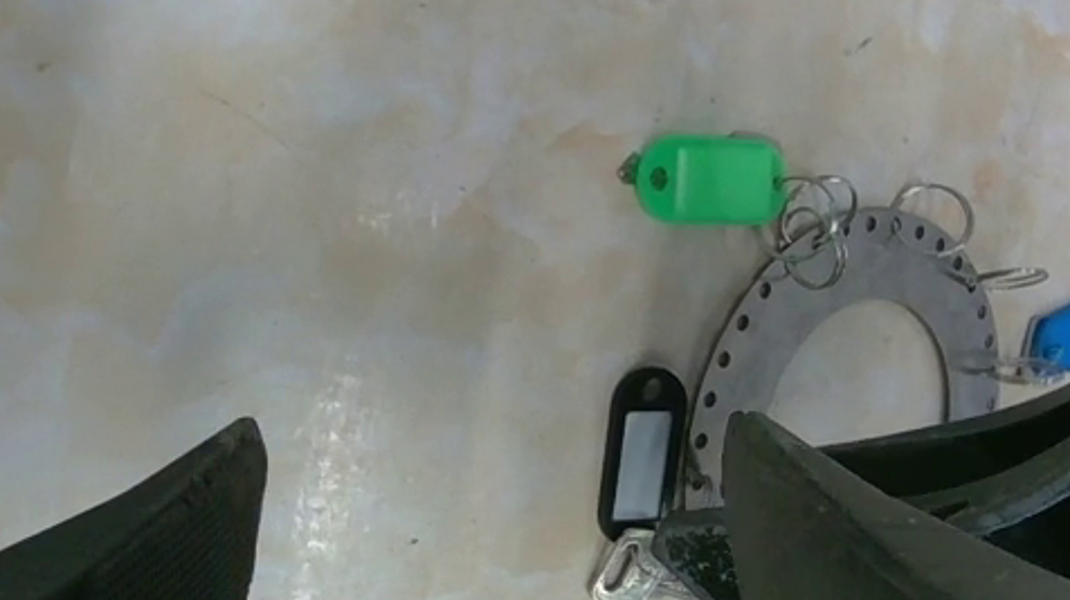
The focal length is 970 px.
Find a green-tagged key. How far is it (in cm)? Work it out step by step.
Location: (704, 176)
Edge pixels: (703, 135), (703, 223)
Size in pixels = 223 - 135 = 88 px
True size ≈ 2.2 cm
Distance = focal length × true size / size in pixels = 970 × 2.2 / 88 = 24.2 cm
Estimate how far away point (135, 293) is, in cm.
18.8
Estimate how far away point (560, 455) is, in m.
0.244
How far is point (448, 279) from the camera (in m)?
0.221
